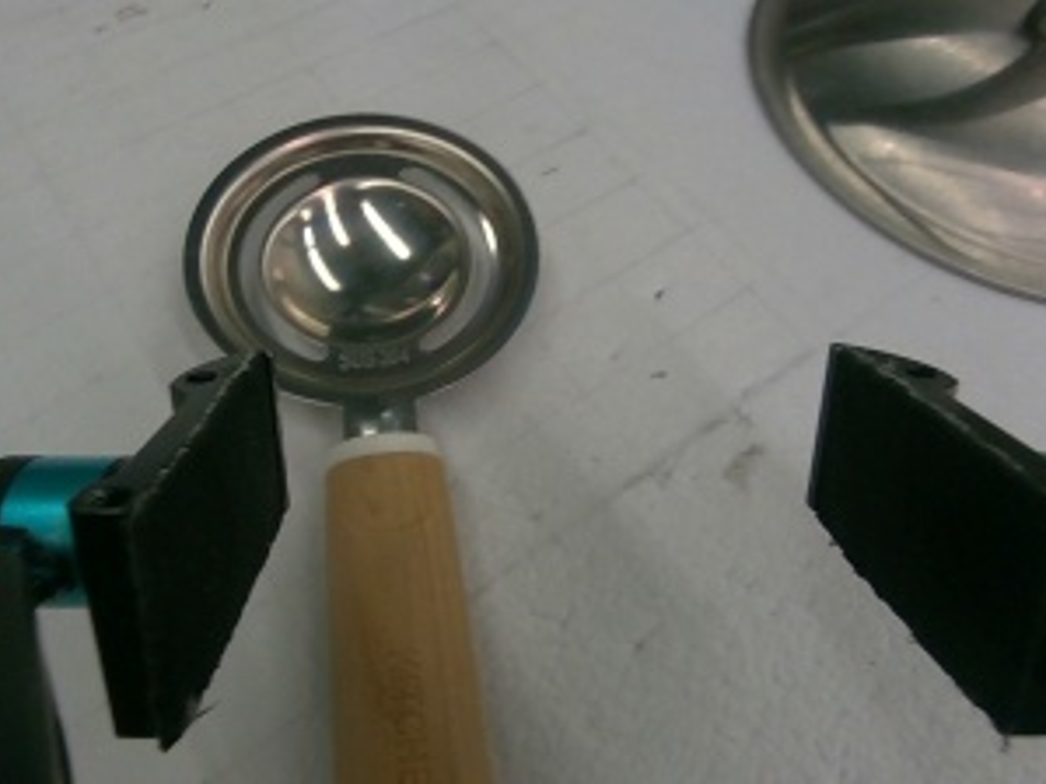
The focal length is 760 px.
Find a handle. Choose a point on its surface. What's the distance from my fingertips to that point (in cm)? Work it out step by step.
Where the fingertips would meet: at (527, 407), depth ≈ 11.2 cm
Handle: at (411, 708), depth ≈ 11.0 cm
Forward = object depth − fingertip depth = 11.0 − 11.2 = -0.2 cm
Right of the fingertips ≈ -1.7 cm
Down from the fingertips ≈ 4.4 cm
Straight-line distance = √(forward² + right² + down²) = √((-0.2)² + (-1.7)² + 4.4²) = 4.7 cm
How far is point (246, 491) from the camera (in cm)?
9.0
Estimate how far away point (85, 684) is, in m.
0.12
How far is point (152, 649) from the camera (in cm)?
6.8
